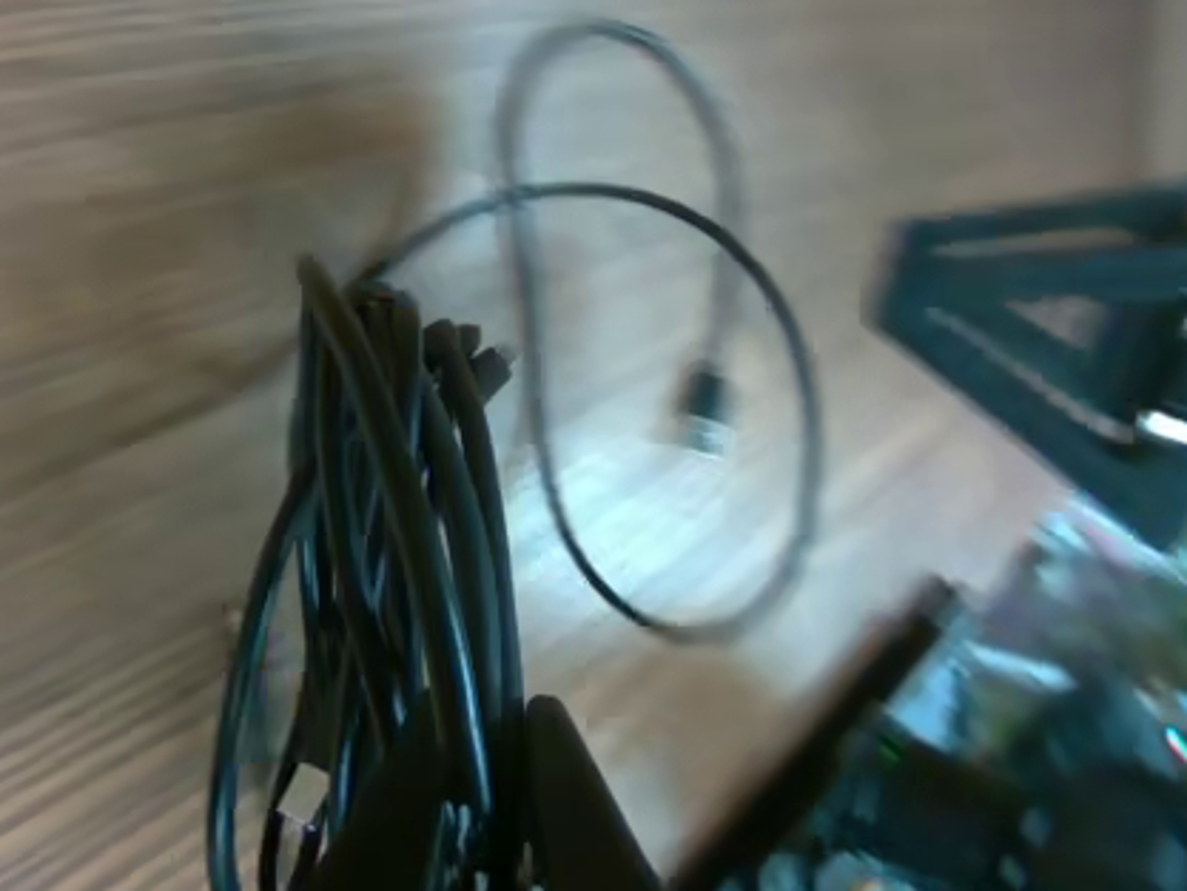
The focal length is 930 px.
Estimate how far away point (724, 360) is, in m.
0.351
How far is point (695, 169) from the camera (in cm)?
32.0
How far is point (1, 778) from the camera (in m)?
0.192
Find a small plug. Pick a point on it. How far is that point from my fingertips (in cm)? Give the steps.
Where the fingertips would meet: at (487, 740), depth ≈ 9.5 cm
Small plug: at (707, 408), depth ≈ 34.8 cm
Ahead = object depth − fingertip depth = 34.8 − 9.5 = 25.3 cm
Right of the fingertips ≈ 8.0 cm
Down from the fingertips ≈ -3.5 cm
Straight-line distance = √(ahead² + right² + down²) = √(25.3² + 8.0² + (-3.5)²) = 26.8 cm
